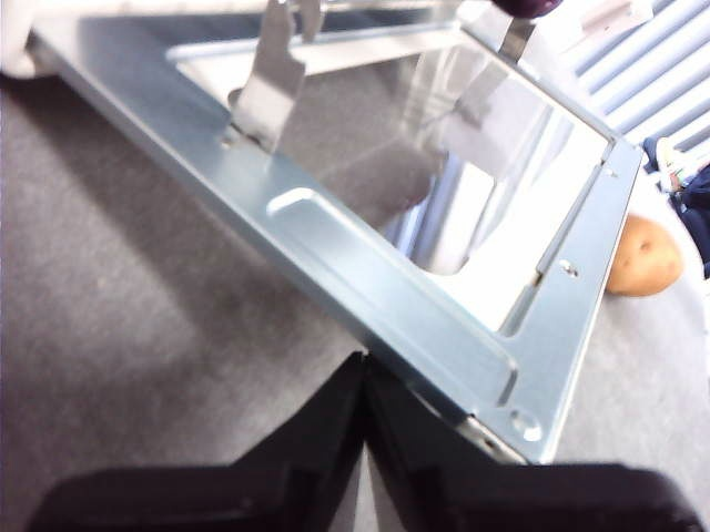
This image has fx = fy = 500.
- Tell me: point (474,441) or the brown potato at pixel (643,255), which is nearer the camera?
- point (474,441)
- Tell me: point (359,430) or point (294,157), which is nearer the camera?
- point (359,430)
- Tell me: point (363,251) or point (540,287), which is nearer the camera?
- point (363,251)
- Tell me: point (331,272) or point (675,263), which is nearer the camera?
- point (331,272)
